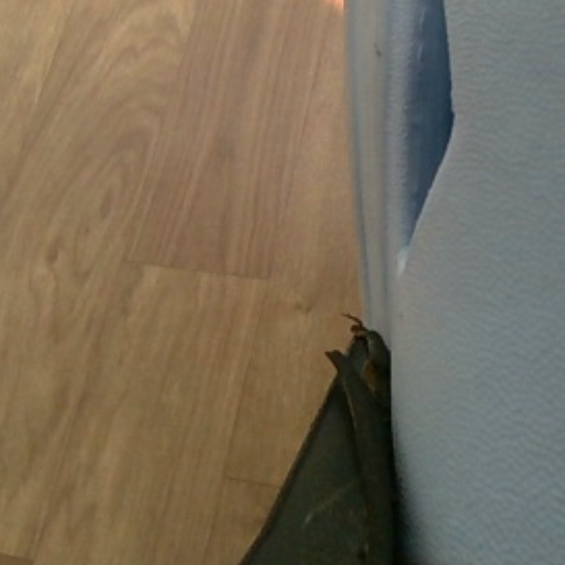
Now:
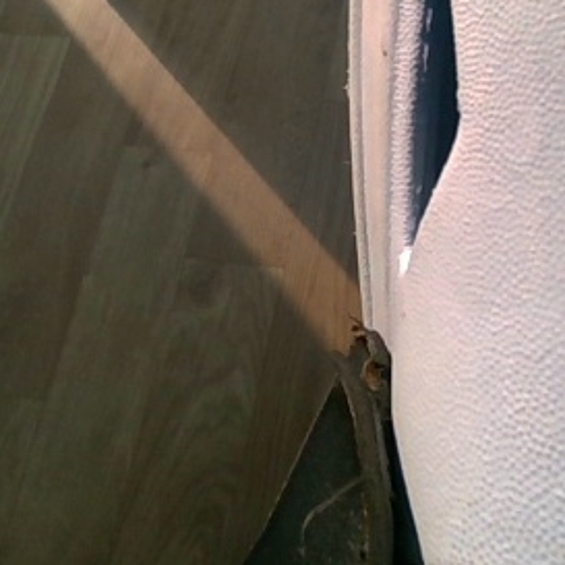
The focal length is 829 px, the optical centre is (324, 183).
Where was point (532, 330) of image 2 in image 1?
moved
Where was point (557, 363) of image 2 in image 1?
moved
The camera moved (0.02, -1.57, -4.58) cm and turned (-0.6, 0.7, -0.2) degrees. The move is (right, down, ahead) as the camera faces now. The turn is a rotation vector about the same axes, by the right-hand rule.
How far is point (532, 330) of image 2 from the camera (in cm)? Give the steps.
Match in image 1: it moved, so can't triangulate
Estimated depth ≈ 6.5 cm
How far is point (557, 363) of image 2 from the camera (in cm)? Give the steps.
Match in image 1: it moved, so can't triangulate
Estimated depth ≈ 6.3 cm
